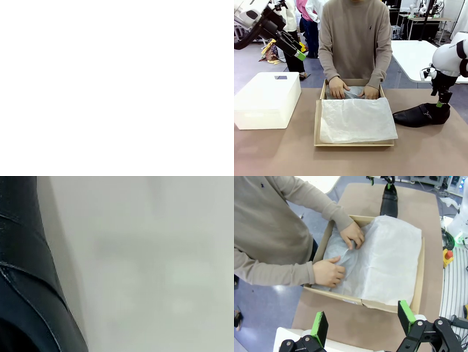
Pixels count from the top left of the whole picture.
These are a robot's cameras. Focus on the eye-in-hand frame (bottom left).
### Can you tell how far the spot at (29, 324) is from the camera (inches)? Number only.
5.0

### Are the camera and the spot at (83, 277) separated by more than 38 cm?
No

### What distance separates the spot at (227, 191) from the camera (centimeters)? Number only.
19.1

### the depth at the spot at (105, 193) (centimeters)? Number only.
20.0

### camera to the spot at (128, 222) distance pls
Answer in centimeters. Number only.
20.4

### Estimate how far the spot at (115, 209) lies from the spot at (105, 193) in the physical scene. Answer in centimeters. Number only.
1.2

